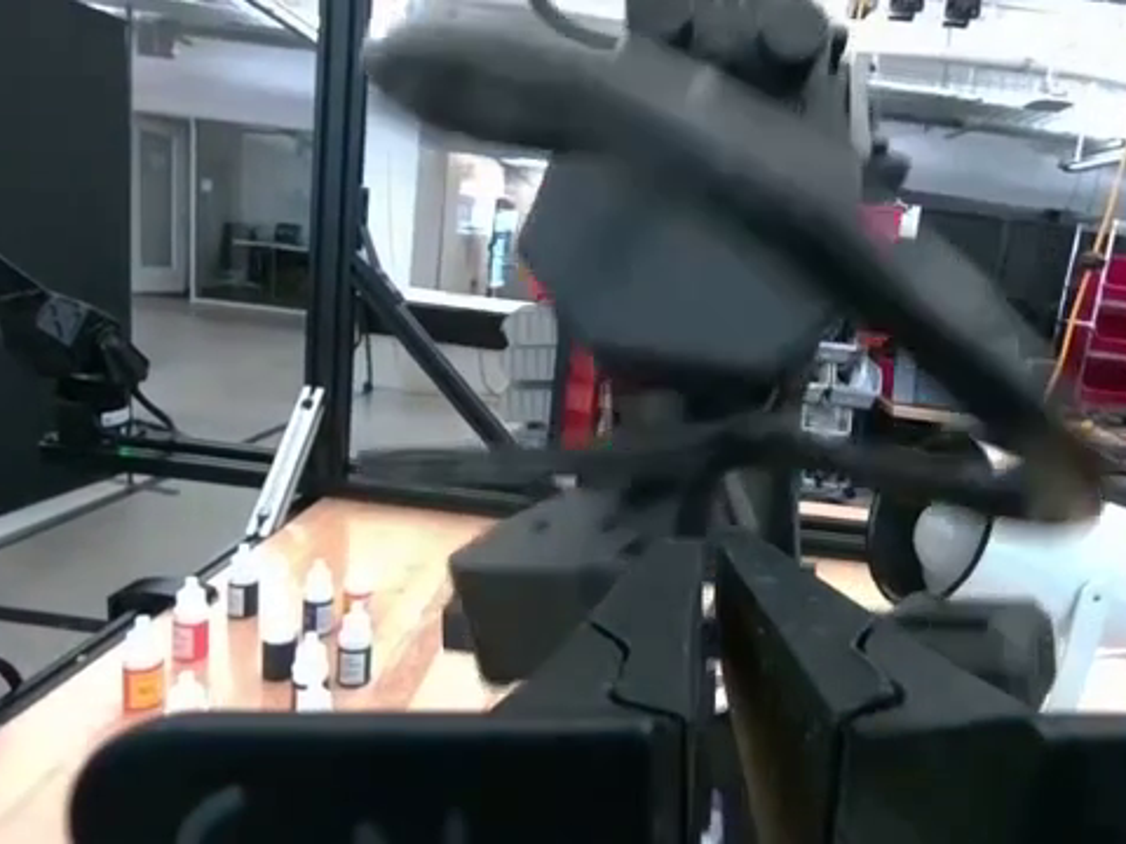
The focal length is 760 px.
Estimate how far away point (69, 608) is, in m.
2.05
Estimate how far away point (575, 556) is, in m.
0.16
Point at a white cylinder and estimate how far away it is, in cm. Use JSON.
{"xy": [1040, 561], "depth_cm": 40.9}
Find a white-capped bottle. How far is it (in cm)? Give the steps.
Pixel: (357, 641)
Edges: (354, 606), (354, 688)
Size in pixels = 688 - 606 = 82 px
Actual size ~ 4.8 cm
Depth = focal length * actual size / size in pixels = 760 * 4.8 / 82 = 44.5 cm
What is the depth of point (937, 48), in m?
4.32
